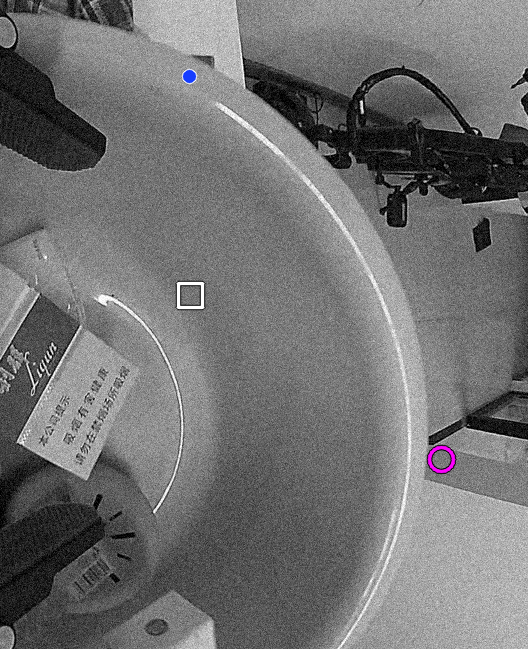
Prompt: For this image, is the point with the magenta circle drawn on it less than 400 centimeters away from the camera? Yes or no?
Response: Yes

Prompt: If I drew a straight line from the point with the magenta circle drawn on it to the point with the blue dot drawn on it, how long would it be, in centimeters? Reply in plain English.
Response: It comes to 164.2 centimeters.

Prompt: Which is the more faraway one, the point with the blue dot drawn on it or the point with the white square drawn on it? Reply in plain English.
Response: the point with the white square drawn on it

